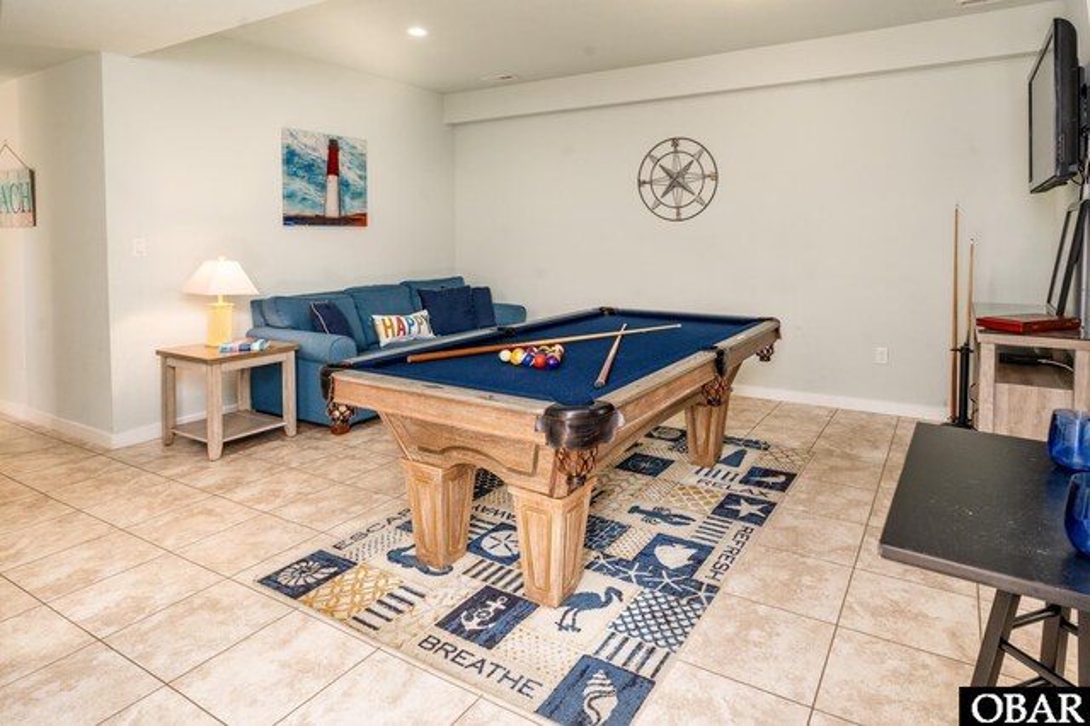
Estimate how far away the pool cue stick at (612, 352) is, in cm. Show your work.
Edges: (626, 324), (598, 388)
Actual size ≈ 26.4 cm
Size in pixels = √((626 - 598)² + (388 - 324)²) = 70 px
Focal length ≈ 670 px
Depth = focal length × actual size / size in pixels = 670 × 26.4 / 70 = 252.7 cm
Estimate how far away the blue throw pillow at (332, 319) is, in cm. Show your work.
Edges: (311, 303), (353, 337)
Actual size ≈ 38.4 cm
Size in pixels = √((353 - 311)² + (337 - 303)²) = 54 px
Depth = focal length × actual size / size in pixels = 670 × 38.4 / 54 = 476.4 cm
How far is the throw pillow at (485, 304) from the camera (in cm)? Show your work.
Edges: (480, 286), (487, 327)
Actual size ≈ 37.1 cm
Size in pixels = √((487 - 480)² + (327 - 286)²) = 42 px
Depth = focal length × actual size / size in pixels = 670 × 37.1 / 42 = 591.8 cm
